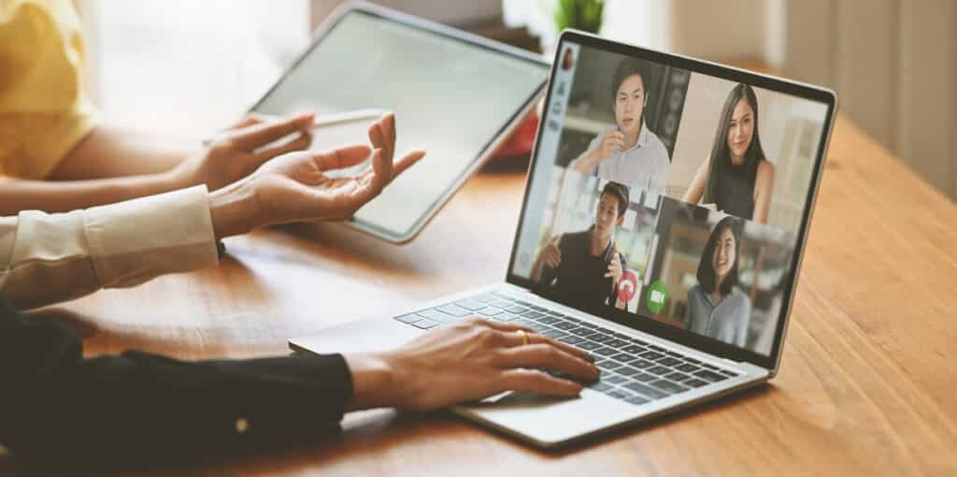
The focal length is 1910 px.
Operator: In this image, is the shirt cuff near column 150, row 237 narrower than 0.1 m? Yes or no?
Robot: Yes.
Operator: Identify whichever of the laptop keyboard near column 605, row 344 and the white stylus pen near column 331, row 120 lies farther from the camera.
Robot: The white stylus pen.
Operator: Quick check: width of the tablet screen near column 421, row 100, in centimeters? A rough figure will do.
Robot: Approximately 21 cm.
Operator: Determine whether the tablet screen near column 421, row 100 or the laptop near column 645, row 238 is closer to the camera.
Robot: The laptop.
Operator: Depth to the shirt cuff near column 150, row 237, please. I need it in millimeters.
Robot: Approximately 1438 mm.
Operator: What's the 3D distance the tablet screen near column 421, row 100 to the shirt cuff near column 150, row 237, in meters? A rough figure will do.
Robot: Approximately 0.35 m.
